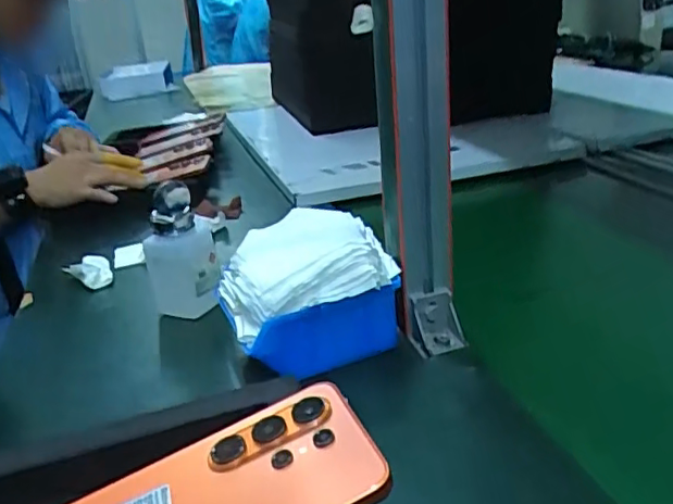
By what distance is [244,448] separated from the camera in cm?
28.6

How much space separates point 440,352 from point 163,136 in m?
1.05

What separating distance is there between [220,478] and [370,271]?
23.5 cm

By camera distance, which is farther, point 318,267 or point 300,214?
point 300,214

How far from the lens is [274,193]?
1.02 m

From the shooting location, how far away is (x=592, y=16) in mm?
2105

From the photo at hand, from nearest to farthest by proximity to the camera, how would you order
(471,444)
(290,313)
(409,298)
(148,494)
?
(148,494) → (471,444) → (290,313) → (409,298)

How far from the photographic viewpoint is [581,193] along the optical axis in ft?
3.48

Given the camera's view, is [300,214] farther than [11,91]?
No

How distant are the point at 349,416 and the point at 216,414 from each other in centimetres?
7.5

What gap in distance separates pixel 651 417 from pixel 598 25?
4.785ft

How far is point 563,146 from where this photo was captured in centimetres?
104.8

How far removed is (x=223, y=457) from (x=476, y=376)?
248 mm

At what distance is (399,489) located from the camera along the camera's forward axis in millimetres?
402

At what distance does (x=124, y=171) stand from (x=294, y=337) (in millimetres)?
624

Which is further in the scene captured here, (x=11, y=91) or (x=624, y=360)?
(x=11, y=91)

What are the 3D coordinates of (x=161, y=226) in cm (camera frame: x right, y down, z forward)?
(-16.4, -2.4, 60.5)

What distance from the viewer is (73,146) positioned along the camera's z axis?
1124 mm

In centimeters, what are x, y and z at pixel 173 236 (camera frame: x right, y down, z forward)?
(-15.3, -1.5, 60.5)

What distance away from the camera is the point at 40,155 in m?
1.10

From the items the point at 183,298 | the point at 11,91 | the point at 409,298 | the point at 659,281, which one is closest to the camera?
the point at 409,298

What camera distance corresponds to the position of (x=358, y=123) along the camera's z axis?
117.9 centimetres

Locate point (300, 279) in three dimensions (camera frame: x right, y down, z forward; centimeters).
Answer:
(-2.7, 2.1, 47.6)
